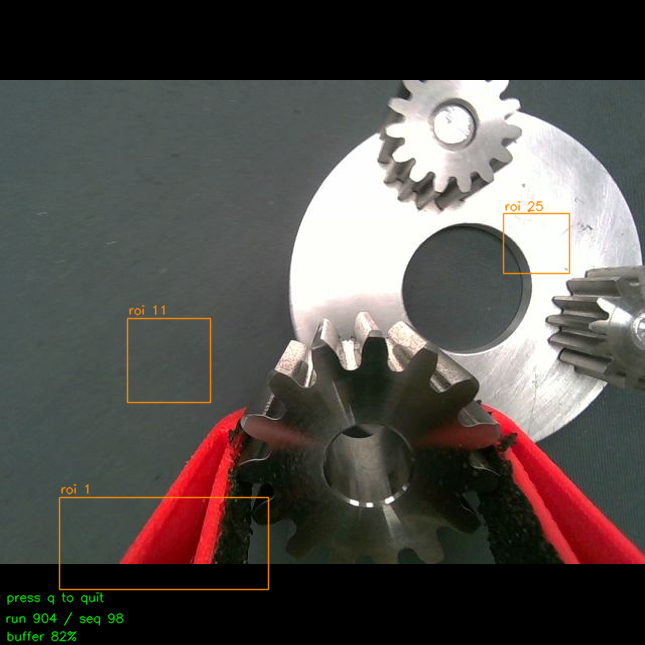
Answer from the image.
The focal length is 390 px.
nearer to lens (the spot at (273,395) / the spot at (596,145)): spot at (273,395)
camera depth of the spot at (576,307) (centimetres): 14.2
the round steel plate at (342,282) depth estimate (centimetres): 15.2
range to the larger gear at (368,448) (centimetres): 9.0
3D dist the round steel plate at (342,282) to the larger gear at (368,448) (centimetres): 7.6
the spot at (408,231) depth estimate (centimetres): 15.1
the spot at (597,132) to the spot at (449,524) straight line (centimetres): 16.4
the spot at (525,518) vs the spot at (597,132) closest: spot at (525,518)
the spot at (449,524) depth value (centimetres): 7.3
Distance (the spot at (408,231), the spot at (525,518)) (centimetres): 10.9
